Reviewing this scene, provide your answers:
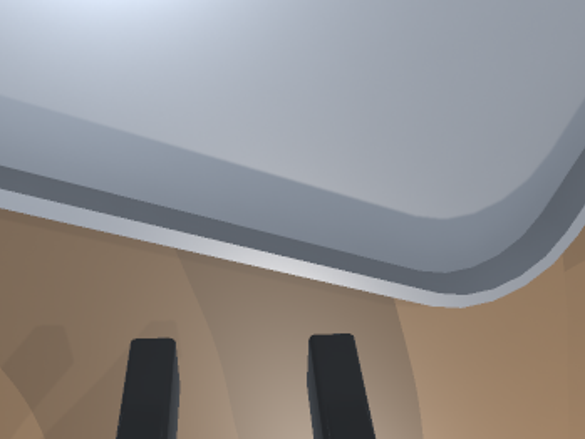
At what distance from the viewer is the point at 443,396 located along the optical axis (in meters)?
0.24

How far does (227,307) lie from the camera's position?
0.19 metres

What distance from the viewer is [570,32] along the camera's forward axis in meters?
0.17

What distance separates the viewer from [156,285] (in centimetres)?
17.7

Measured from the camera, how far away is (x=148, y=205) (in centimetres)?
15.8

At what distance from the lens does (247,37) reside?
145 millimetres

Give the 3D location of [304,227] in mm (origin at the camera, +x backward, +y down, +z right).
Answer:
(-178, 2, 3)

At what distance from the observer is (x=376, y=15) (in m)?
0.15

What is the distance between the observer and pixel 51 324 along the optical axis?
0.17 metres

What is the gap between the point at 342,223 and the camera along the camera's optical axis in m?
0.18
